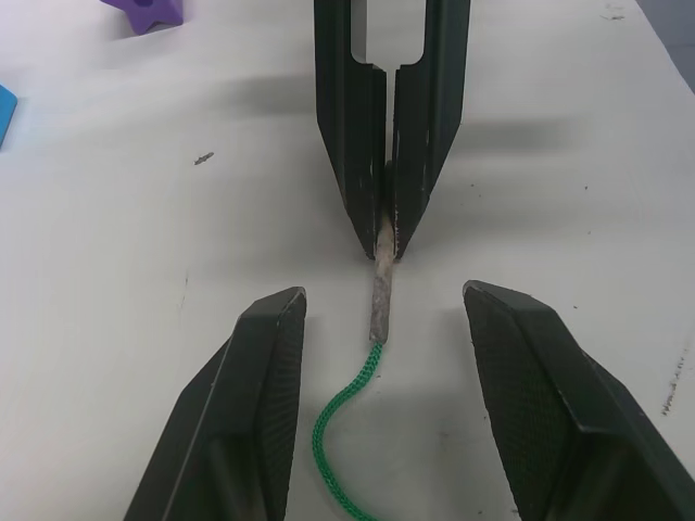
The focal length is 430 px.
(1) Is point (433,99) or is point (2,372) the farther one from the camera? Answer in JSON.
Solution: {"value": "point (2,372)"}
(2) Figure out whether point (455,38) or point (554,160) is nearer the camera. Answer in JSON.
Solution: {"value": "point (455,38)"}
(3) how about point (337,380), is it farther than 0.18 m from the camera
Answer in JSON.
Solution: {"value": false}
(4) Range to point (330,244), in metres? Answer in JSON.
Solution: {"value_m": 0.126}
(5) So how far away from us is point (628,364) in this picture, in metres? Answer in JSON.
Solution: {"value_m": 0.104}
